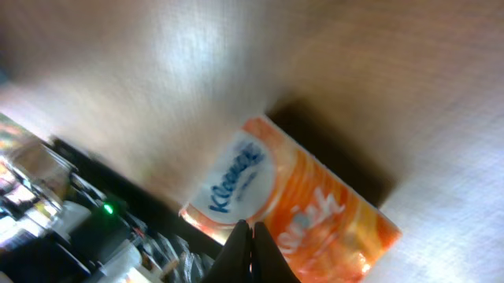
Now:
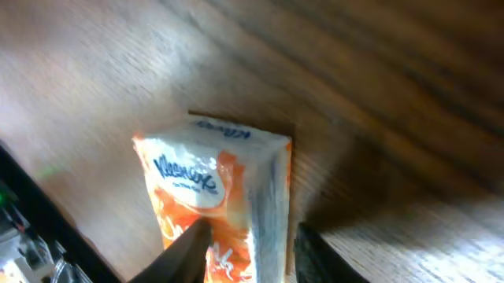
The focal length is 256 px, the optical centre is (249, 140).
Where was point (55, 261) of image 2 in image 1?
[178, 254]
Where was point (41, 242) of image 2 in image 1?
[163, 240]
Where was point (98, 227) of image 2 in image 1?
hidden
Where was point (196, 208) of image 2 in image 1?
moved
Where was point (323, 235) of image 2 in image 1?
on the gripper
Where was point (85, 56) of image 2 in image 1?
out of view
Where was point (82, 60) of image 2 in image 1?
out of view
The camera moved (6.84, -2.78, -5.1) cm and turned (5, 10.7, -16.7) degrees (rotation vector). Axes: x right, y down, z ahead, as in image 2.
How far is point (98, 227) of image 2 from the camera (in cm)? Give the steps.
In image 1: hidden, so can't triangulate
Estimated depth ≈ 25.3 cm
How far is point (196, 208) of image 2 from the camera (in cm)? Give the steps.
In image 1: it moved, so can't triangulate
Estimated depth ≈ 8.7 cm
